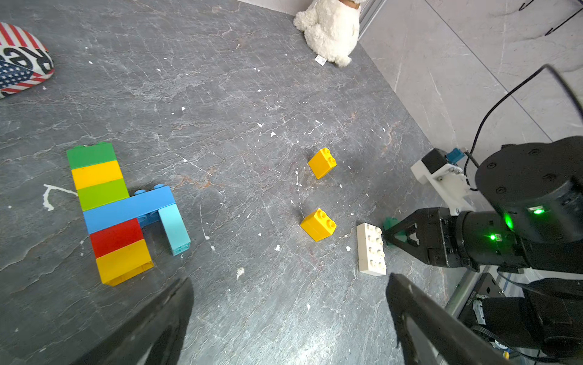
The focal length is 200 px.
I'm trying to tell which is farther from the camera, point (x=94, y=27) or point (x=273, y=55).

Point (x=273, y=55) is the more distant one.

how far past point (x=246, y=235) is point (x=249, y=70), depth-wise
No need to be exact.

by 5 inches

Which one's further back, point (x=219, y=34) or point (x=166, y=205)?

Point (x=219, y=34), by depth.

What depth does the camera see point (x=222, y=316) at? No need to be exact.

It's about 8 inches away.

